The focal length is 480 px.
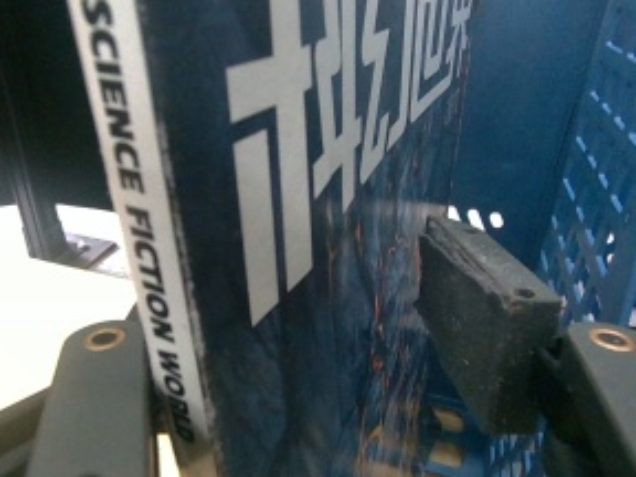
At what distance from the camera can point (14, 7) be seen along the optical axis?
1.14m

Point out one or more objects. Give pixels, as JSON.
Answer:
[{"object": "upright magazine", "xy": [305, 184]}]

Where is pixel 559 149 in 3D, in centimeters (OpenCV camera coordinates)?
(10.4, -3.9, 21.3)

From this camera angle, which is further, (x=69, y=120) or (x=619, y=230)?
(x=69, y=120)

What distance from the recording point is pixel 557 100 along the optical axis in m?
0.20

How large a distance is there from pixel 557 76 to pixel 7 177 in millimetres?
1539

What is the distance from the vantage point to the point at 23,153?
1.29m

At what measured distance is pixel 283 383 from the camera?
69mm

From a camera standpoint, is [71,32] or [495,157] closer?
[495,157]

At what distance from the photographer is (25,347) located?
33.6 centimetres

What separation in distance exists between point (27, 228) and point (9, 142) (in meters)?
0.27

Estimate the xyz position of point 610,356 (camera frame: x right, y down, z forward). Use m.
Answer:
(0.039, 0.016, 0.067)

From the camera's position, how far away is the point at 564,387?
7.0 centimetres

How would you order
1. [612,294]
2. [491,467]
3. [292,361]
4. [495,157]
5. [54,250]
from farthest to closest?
[54,250]
[491,467]
[495,157]
[612,294]
[292,361]

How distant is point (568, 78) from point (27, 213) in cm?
152.6

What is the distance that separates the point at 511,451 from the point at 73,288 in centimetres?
34.8

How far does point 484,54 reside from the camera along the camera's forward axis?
207mm

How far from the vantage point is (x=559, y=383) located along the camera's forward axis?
72mm
